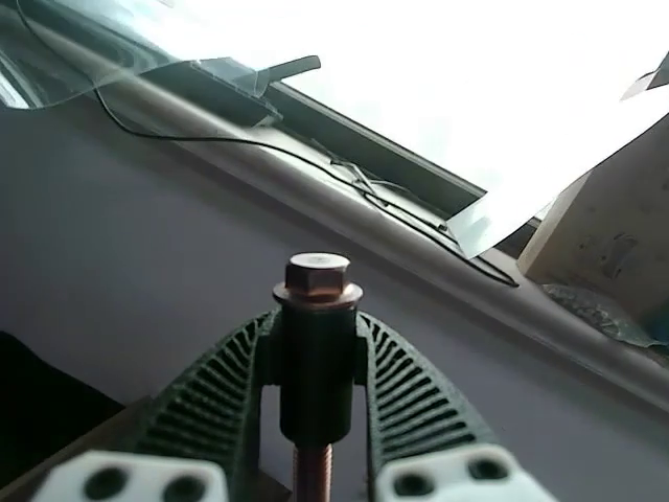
<question>What is the distance between the camera and point (524, 408)? Reply in plain English.</question>
<answer>As far as I can tell, point (524, 408) is 39.4 centimeters from the camera.</answer>
<question>What is the distance between the camera and point (243, 100)? Reply in plain English.</question>
<answer>As far as I can tell, point (243, 100) is 47.0 centimeters from the camera.</answer>
<question>What is the distance between the camera and point (522, 108)? Reply in plain English.</question>
<answer>As far as I can tell, point (522, 108) is 56.0 centimeters from the camera.</answer>
<question>What is the distance between the camera and point (405, 135)? Reply in plain English.</question>
<answer>As far as I can tell, point (405, 135) is 58.4 centimeters from the camera.</answer>
<question>What is the distance between the camera and point (628, 282)? Reply in plain English.</question>
<answer>As far as I can tell, point (628, 282) is 38.5 centimeters from the camera.</answer>
